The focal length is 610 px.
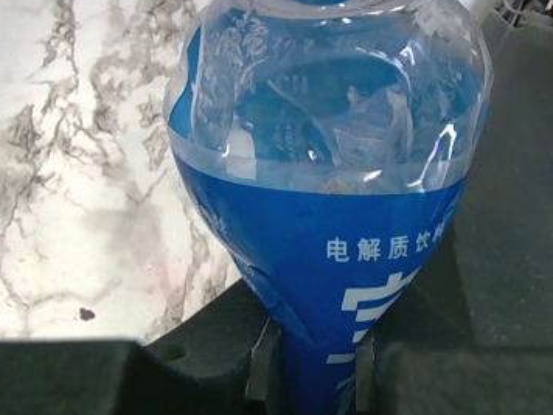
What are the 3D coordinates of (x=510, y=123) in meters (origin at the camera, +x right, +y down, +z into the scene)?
(0.261, -0.093, 0.649)

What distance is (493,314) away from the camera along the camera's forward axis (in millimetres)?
494

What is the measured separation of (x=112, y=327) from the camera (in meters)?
0.402

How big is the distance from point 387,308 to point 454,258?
0.447 metres

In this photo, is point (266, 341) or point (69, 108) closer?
point (266, 341)

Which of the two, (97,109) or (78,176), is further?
(97,109)

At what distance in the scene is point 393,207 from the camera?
0.247ft

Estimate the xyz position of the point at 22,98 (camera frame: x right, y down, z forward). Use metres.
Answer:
(-0.186, -0.081, 0.474)

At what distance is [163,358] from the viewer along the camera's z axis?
7.3 centimetres

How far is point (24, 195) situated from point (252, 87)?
390 millimetres

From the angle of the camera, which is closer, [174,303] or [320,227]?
[320,227]

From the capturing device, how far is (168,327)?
412 millimetres

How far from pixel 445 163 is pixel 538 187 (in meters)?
0.581

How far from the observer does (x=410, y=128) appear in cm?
7.5

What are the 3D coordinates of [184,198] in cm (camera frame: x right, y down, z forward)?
(-6.7, -0.8, 46.8)

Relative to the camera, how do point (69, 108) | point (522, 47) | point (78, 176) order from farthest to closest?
point (522, 47), point (69, 108), point (78, 176)

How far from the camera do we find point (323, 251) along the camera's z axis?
78 mm

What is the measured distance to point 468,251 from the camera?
1.720 feet

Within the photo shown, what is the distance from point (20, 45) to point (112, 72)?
0.070 m

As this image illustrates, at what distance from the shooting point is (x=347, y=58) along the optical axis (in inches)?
2.93

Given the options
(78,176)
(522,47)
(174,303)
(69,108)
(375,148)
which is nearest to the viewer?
(375,148)
